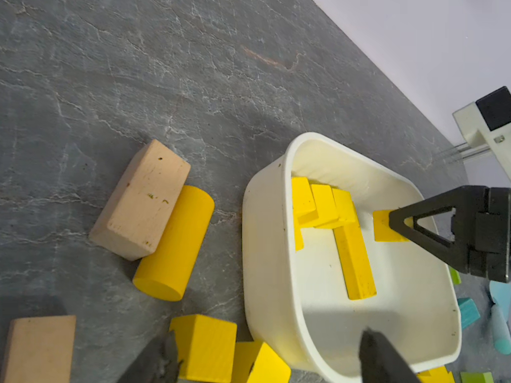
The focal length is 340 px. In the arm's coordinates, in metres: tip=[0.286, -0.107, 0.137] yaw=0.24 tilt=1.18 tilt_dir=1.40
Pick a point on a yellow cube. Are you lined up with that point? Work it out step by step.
Yellow cube: pixel (261, 372)
Going straight down, the gripper lands at: (95, 365)
Offset right in the picture ≈ 0.087 m
Offset up in the picture ≈ -0.003 m
Picture right, in the arm's axes = (cos(yaw), sin(yaw)) = (cos(0.24), sin(0.24)) = (0.971, 0.238)
Picture up, in the arm's axes = (-sin(yaw), cos(yaw)) = (-0.238, 0.971)
Move = offset right · picture right + offset up · picture up = 0.087 · (0.971, 0.238) + (-0.003) · (-0.238, 0.971) = (0.085, 0.018) m
Target = tip + move = (0.286, -0.107) + (0.085, 0.018) = (0.371, -0.089) m
Distance to move = √(0.085² + 0.018²) = 0.087 m
Lined up (within 0.02 m)? 0.087 ≥ 0.02, so no
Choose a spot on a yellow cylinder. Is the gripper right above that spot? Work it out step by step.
Yellow cylinder: pixel (162, 275)
Going straight down, the gripper lands at: (95, 365)
Offset right in the picture ≈ 0.016 m
Offset up in the picture ≈ 0.039 m
Picture right, in the arm's axes = (cos(yaw), sin(yaw)) = (cos(0.24), sin(0.24)) = (0.971, 0.238)
Picture up, in the arm's axes = (-sin(yaw), cos(yaw)) = (-0.238, 0.971)
Move = offset right · picture right + offset up · picture up = 0.016 · (0.971, 0.238) + 0.039 · (-0.238, 0.971) = (0.006, 0.042) m
Target = tip + move = (0.286, -0.107) + (0.006, 0.042) = (0.292, -0.065) m
Distance to move = √(0.006² + 0.042²) = 0.042 m
Lined up (within 0.02 m)? 0.042 ≥ 0.02, so no
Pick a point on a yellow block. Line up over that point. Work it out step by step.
Yellow block: pixel (205, 335)
Going straight down, the gripper lands at: (95, 365)
Offset right in the picture ≈ 0.046 m
Offset up in the picture ≈ 0.014 m
Picture right, in the arm's axes = (cos(yaw), sin(yaw)) = (cos(0.24), sin(0.24)) = (0.971, 0.238)
Picture up, in the arm's axes = (-sin(yaw), cos(yaw)) = (-0.238, 0.971)
Move = offset right · picture right + offset up · picture up = 0.046 · (0.971, 0.238) + 0.014 · (-0.238, 0.971) = (0.041, 0.025) m
Target = tip + move = (0.286, -0.107) + (0.041, 0.025) = (0.327, -0.082) m
Distance to move = √(0.041² + 0.025²) = 0.048 m
Lined up before moving (within 0.02 m)? 0.048 ≥ 0.02, so no
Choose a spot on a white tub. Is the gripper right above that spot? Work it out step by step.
White tub: pixel (401, 308)
Going straight down, the gripper lands at: (95, 365)
Offset right in the picture ≈ 0.316 m
Offset up in the picture ≈ 0.058 m
Picture right, in the arm's axes = (cos(yaw), sin(yaw)) = (cos(0.24), sin(0.24)) = (0.971, 0.238)
Picture up, in the arm's axes = (-sin(yaw), cos(yaw)) = (-0.238, 0.971)
Move = offset right · picture right + offset up · picture up = 0.316 · (0.971, 0.238) + 0.058 · (-0.238, 0.971) = (0.293, 0.132) m
Target = tip + move = (0.286, -0.107) + (0.293, 0.132) = (0.579, 0.025) m
Distance to move = √(0.293² + 0.132²) = 0.321 m
Lined up (within 0.02 m)? 0.321 ≥ 0.02, so no
